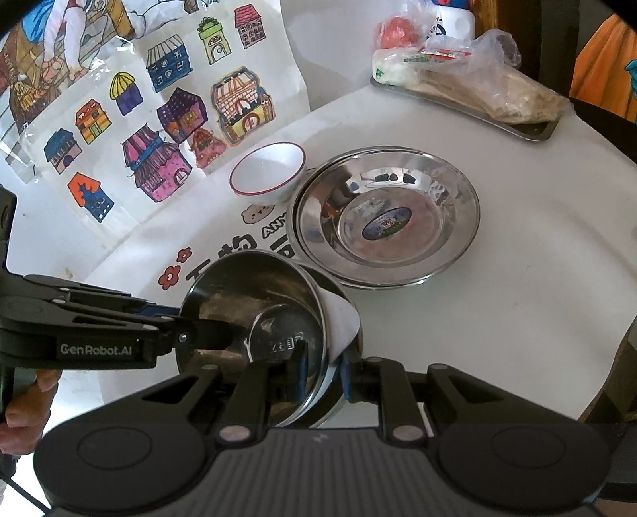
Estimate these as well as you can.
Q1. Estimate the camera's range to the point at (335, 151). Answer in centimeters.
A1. 34.7

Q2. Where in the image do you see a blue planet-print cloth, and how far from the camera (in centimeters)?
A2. not in frame

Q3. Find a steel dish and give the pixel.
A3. (265, 292)

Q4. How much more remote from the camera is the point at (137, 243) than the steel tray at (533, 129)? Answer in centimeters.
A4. 8.2

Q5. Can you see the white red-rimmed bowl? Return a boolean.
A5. true

